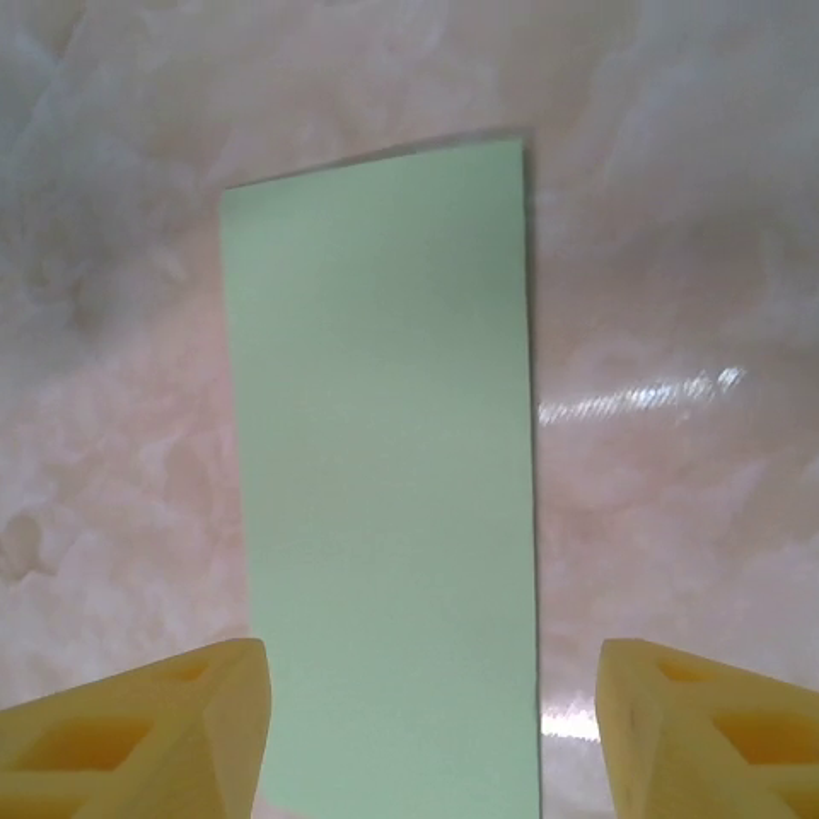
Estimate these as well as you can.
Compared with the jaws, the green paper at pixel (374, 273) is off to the left.
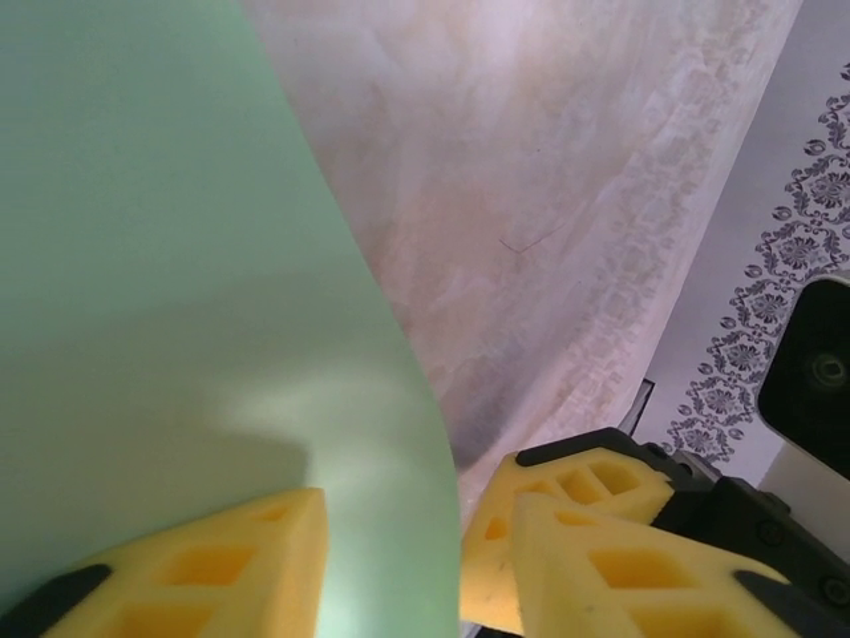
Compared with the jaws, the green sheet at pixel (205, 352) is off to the left.
